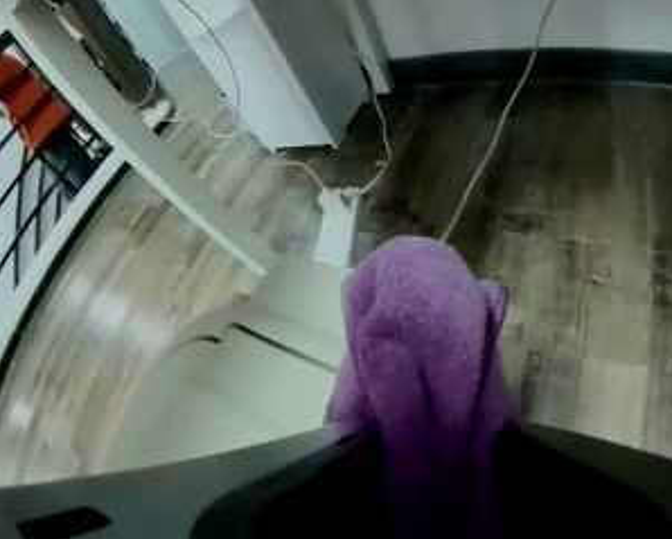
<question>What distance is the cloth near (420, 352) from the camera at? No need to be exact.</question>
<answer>About 4 in.</answer>
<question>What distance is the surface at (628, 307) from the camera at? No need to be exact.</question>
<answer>About 16 in.</answer>
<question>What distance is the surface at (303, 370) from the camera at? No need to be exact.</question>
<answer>About 6 in.</answer>
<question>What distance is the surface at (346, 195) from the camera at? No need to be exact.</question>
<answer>About 30 in.</answer>
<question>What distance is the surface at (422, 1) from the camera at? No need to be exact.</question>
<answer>About 30 in.</answer>
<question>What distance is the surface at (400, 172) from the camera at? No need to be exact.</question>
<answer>About 32 in.</answer>
